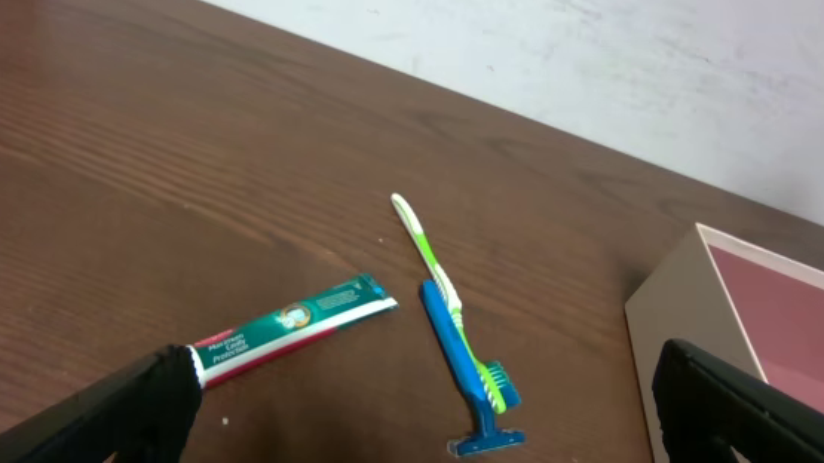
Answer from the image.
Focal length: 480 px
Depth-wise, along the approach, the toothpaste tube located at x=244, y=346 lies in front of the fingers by 4.3 inches.
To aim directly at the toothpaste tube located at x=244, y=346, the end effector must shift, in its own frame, down.
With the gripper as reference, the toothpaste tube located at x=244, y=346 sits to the left.
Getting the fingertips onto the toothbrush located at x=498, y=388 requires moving 1.9 inches to the right, 5.7 inches down and 5.0 inches forward.
